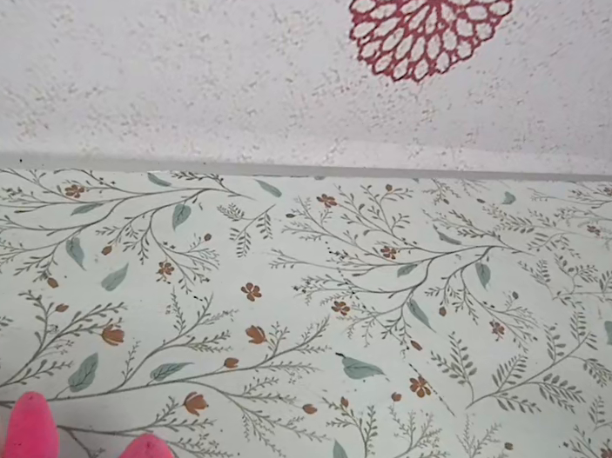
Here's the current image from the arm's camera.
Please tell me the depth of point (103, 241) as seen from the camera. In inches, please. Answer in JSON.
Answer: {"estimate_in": 17.4}
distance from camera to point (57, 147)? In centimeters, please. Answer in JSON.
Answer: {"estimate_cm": 49.6}
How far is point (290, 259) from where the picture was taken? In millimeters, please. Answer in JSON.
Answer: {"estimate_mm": 484}
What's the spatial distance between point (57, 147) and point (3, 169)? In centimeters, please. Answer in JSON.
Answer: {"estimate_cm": 5.1}
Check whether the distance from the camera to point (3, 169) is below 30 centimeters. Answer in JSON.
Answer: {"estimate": false}
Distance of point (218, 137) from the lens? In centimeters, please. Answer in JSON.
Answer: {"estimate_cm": 55.5}
